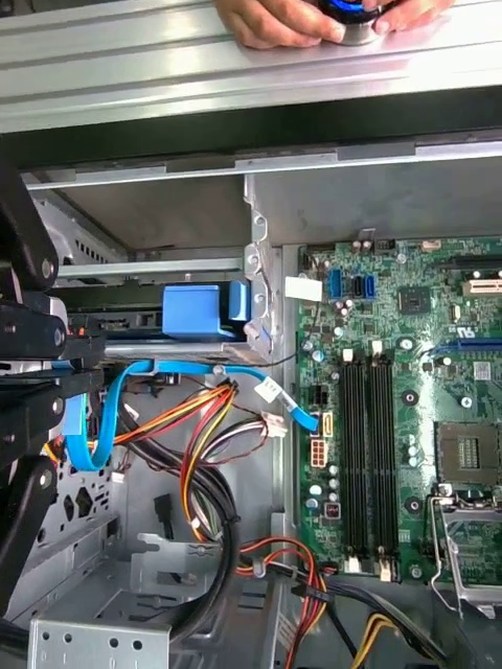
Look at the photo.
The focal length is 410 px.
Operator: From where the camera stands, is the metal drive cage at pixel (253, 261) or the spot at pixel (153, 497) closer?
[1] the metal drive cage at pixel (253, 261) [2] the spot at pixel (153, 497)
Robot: 1
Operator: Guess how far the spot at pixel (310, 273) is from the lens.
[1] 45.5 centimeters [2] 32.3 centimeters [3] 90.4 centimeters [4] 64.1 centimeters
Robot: 2
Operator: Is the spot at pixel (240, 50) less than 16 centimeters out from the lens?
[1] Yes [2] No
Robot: 2
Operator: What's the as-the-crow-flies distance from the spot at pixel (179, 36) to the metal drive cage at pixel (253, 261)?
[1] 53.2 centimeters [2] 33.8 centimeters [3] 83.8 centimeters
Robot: 2
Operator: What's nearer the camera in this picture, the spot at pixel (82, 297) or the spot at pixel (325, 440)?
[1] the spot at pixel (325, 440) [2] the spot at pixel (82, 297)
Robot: 2
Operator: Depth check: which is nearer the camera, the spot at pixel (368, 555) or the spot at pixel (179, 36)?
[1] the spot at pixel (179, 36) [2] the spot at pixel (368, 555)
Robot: 2
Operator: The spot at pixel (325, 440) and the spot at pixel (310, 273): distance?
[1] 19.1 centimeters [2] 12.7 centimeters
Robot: 2
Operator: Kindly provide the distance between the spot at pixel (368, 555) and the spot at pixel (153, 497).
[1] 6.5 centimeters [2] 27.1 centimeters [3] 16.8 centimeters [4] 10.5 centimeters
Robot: 3
